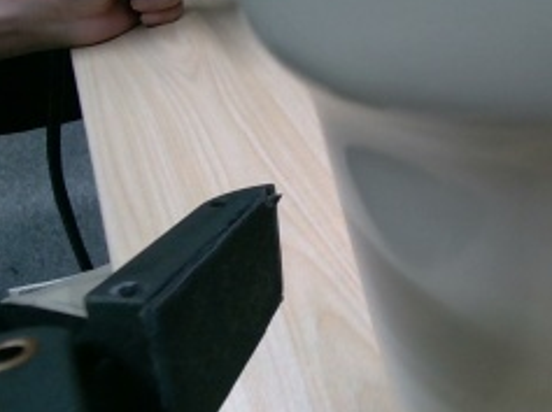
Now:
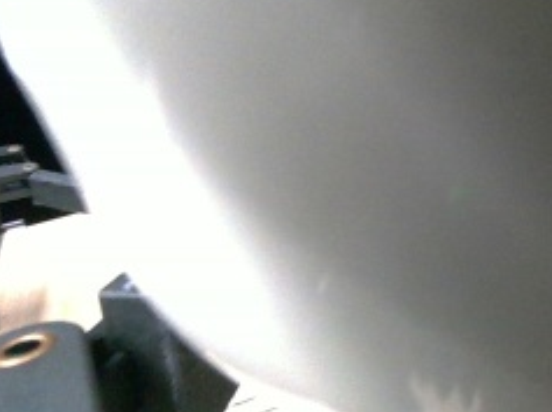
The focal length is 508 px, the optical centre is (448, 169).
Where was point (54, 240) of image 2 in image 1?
out of view
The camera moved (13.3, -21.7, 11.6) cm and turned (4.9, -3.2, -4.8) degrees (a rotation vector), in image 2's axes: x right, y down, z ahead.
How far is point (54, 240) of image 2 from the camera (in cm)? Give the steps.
Same point in image 1: out of view, so can't triangulate
Depth by eye ≈ 40.2 cm
